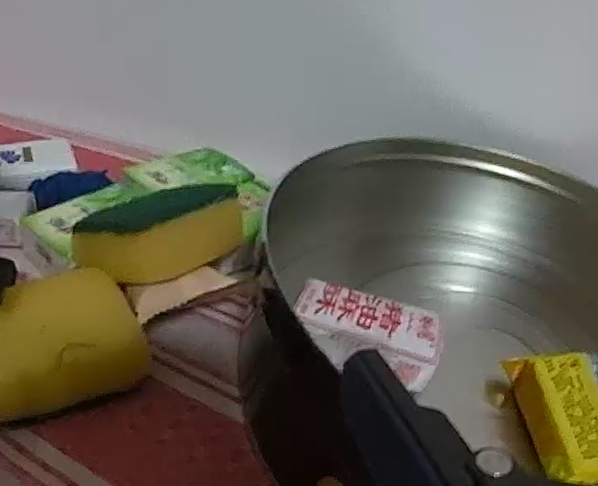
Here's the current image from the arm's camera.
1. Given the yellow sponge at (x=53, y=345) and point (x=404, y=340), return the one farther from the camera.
point (x=404, y=340)
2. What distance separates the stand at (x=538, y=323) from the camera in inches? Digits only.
Stand not visible.
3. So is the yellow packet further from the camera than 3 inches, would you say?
Yep.
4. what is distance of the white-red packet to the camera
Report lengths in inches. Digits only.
8.6
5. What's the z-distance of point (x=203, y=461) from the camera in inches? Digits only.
7.6
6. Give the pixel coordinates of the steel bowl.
(x=592, y=197)
